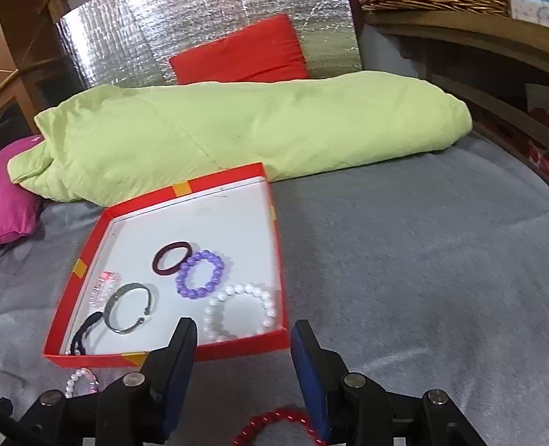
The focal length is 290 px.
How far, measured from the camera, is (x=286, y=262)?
288 mm

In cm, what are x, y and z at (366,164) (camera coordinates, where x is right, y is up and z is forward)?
(13.8, 8.9, 40.9)

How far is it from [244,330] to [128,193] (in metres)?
0.332

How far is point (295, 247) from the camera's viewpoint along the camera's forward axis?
30.2 cm

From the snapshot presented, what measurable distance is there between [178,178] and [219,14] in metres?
0.704

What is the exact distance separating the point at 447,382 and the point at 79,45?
50.08 inches

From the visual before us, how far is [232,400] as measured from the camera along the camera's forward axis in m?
0.183

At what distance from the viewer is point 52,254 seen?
419mm

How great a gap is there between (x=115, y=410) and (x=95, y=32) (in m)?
1.145

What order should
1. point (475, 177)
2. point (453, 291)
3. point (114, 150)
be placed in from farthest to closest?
point (114, 150), point (475, 177), point (453, 291)

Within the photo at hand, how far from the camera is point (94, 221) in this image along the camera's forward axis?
1.575 ft

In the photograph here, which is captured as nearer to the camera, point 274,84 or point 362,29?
point 274,84

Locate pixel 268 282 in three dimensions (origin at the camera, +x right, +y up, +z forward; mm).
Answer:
(-5, -56, 265)

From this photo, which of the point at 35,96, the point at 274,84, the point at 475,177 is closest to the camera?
the point at 475,177

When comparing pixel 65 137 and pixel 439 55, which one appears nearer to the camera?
pixel 65 137

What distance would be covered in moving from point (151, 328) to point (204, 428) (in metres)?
0.117

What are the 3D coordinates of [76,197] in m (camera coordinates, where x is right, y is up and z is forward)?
(-0.381, 0.059, 0.460)

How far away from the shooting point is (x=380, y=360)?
18.8 cm

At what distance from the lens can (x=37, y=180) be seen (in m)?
0.424

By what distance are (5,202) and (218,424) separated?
0.629 m

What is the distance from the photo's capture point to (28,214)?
44.4cm

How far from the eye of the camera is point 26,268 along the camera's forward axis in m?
0.407

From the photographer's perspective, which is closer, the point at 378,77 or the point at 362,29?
the point at 378,77
